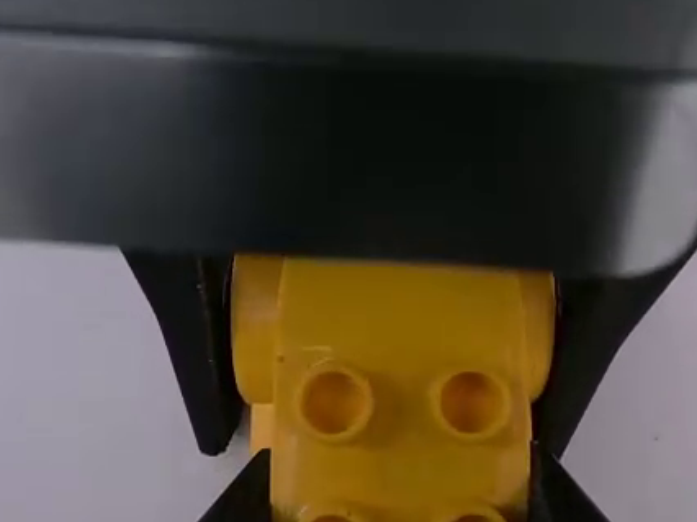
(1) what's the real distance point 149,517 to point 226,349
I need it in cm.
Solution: 4.4cm
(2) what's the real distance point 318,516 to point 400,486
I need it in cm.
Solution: 1.0cm
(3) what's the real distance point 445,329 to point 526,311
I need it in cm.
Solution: 1.4cm
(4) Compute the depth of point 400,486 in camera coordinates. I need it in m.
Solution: 0.079m
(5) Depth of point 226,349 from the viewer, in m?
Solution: 0.112m
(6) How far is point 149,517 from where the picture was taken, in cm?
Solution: 13.1cm
